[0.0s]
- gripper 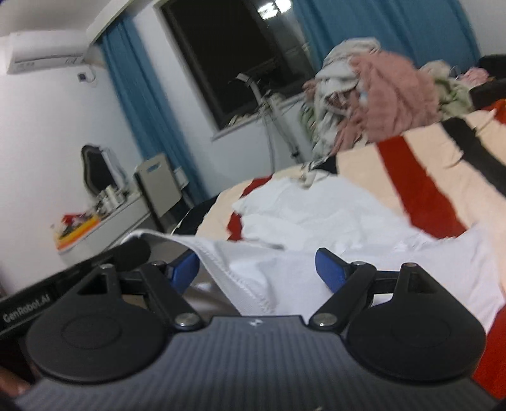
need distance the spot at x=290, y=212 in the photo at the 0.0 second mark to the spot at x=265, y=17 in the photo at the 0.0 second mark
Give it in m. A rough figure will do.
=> The vector from the spot at x=290, y=212 in the photo at the 0.0 second mark to the spot at x=265, y=17 in the photo at the 0.0 second mark has a length of 1.8 m.
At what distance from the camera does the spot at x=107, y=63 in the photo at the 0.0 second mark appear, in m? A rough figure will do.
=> The camera sees the spot at x=107, y=63 in the photo at the 0.0 second mark at a depth of 1.7 m.
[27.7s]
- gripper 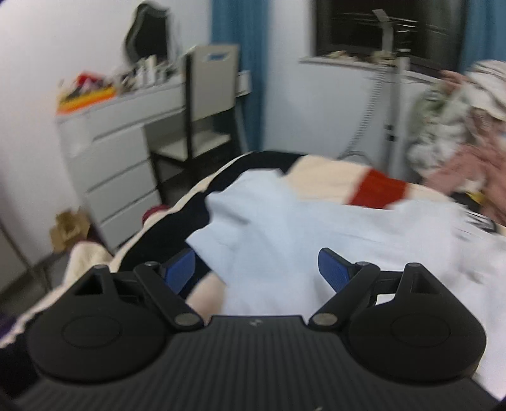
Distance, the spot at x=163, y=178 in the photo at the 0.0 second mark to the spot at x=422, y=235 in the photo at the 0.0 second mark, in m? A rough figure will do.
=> Measured in 3D, the distance from the spot at x=163, y=178 in the photo at the 0.0 second mark to the spot at x=422, y=235 in the photo at the 0.0 second mark is 1.5 m.
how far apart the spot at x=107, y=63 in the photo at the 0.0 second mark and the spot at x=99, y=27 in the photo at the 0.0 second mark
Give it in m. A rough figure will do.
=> The distance of the spot at x=107, y=63 in the photo at the 0.0 second mark from the spot at x=99, y=27 in the photo at the 0.0 second mark is about 0.4 m.
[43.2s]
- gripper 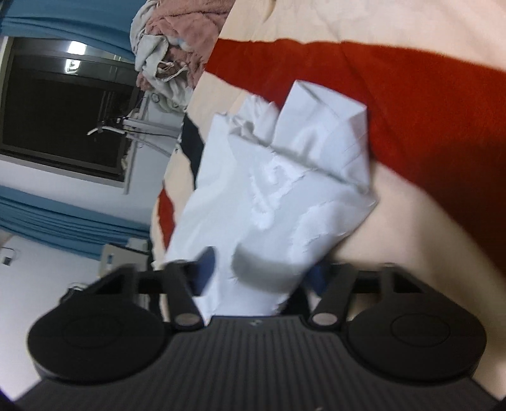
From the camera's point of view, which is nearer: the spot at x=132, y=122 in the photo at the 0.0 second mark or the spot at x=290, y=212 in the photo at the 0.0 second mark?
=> Depth-wise, of the spot at x=132, y=122 in the photo at the 0.0 second mark and the spot at x=290, y=212 in the photo at the 0.0 second mark, the nearer is the spot at x=290, y=212 in the photo at the 0.0 second mark.
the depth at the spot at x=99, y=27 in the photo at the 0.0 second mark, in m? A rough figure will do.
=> The distance between the lens and the spot at x=99, y=27 in the photo at the 0.0 second mark is 1.5 m.
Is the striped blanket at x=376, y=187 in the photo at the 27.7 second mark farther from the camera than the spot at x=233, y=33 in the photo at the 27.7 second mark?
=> nope
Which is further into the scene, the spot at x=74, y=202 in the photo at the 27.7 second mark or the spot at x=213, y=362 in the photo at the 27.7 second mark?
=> Comparing how far the spot at x=74, y=202 in the photo at the 27.7 second mark and the spot at x=213, y=362 in the photo at the 27.7 second mark are from the camera, the farther is the spot at x=74, y=202 in the photo at the 27.7 second mark.
